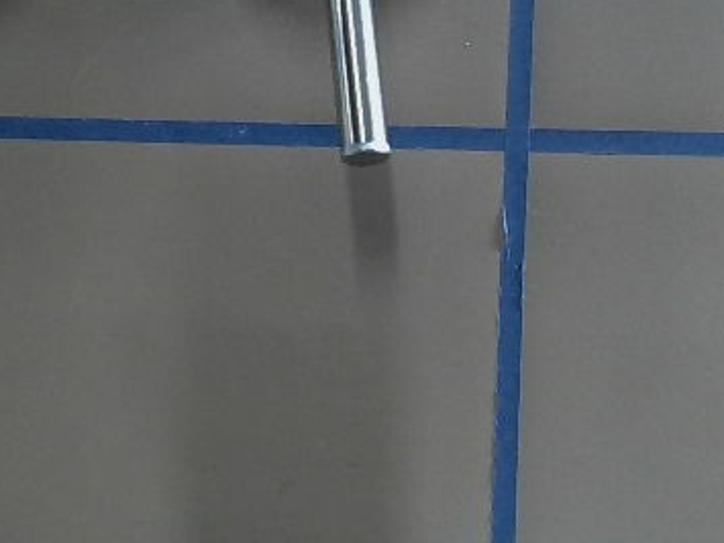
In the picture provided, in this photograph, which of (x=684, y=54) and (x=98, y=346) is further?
(x=98, y=346)

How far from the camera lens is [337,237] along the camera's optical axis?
0.404 m

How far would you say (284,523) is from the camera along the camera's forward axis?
15.83 inches

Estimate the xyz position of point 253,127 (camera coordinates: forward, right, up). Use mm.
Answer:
(411, -47, 63)

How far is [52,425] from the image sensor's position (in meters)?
0.416

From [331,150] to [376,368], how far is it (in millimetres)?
95

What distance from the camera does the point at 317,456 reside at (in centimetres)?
40.2

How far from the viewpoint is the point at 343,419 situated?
15.78 inches

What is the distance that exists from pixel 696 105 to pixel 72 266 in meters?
0.277

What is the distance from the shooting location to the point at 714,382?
38.3 cm

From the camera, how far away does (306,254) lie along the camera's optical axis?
406 mm

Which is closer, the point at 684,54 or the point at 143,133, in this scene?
the point at 684,54

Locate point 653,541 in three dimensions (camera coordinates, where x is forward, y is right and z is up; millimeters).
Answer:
(383, 118, -109)

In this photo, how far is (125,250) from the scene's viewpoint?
0.416 meters

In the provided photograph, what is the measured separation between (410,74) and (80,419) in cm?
20.6

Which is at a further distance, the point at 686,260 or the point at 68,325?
the point at 68,325

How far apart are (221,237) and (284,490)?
4.36 inches

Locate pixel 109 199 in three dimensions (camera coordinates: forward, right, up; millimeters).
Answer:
(417, -111, 32)

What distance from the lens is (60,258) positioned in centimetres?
41.9

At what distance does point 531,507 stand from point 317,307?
121mm

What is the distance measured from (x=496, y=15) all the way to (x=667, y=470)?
203 millimetres
